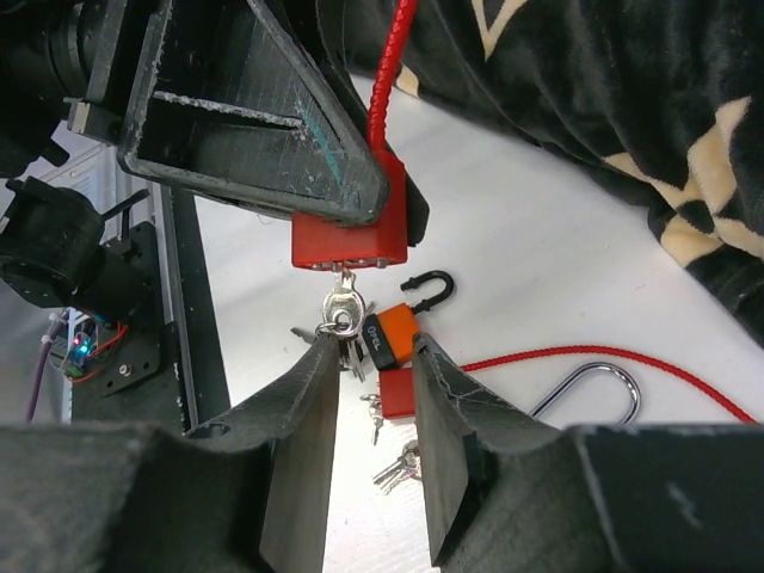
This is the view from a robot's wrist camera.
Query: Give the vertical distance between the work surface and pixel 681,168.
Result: 75 mm
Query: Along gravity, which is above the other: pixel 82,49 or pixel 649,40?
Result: Pixel 82,49
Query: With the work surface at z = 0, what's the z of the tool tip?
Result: 196 mm
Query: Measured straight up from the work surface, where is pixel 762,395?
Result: 0 mm
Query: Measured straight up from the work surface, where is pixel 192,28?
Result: 265 mm
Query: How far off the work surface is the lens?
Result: 327 mm
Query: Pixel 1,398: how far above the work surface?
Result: 0 mm
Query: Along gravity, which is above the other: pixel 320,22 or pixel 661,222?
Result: Pixel 320,22
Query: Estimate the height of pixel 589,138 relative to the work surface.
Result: 67 mm
